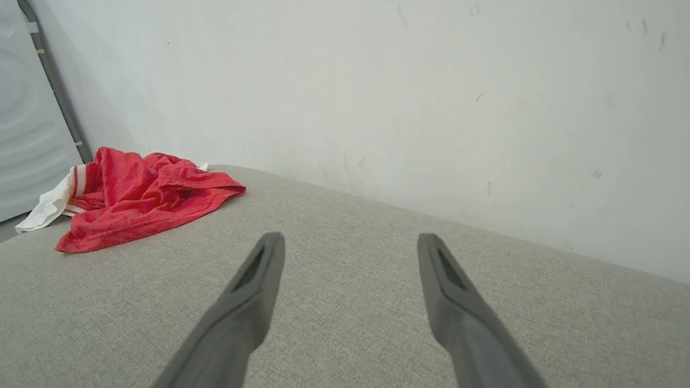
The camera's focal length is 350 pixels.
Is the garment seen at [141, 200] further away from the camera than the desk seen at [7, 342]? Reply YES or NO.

YES

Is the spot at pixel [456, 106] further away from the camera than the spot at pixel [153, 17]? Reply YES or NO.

NO

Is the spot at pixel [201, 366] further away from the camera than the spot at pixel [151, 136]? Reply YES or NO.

NO

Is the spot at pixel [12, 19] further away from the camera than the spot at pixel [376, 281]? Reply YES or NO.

YES

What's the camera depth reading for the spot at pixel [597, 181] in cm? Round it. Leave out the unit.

42

